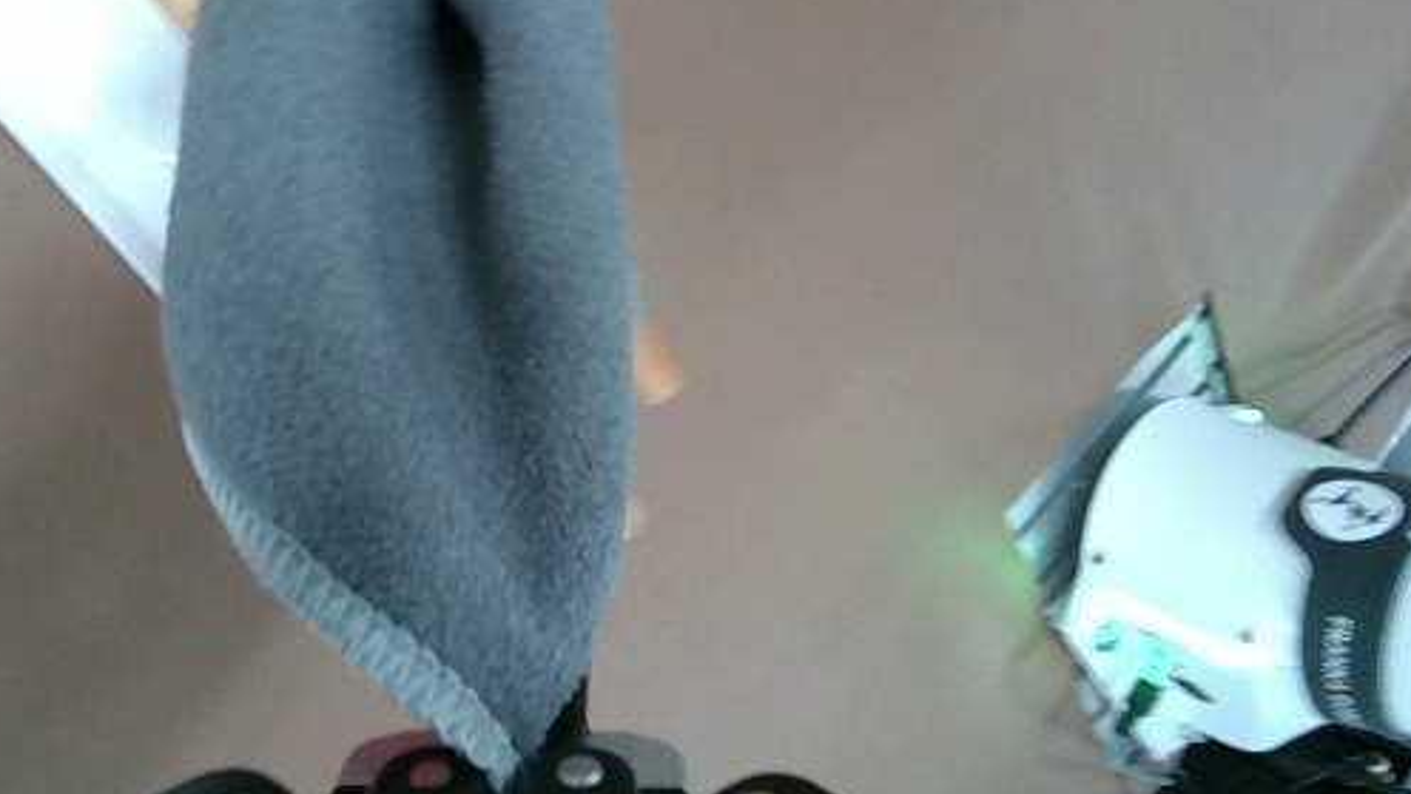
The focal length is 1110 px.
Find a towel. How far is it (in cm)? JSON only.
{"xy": [399, 305], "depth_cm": 13.5}
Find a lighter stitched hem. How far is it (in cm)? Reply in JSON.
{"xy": [322, 599], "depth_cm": 12.3}
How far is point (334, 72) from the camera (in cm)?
14.2
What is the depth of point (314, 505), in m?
0.125
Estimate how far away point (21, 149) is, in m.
0.300
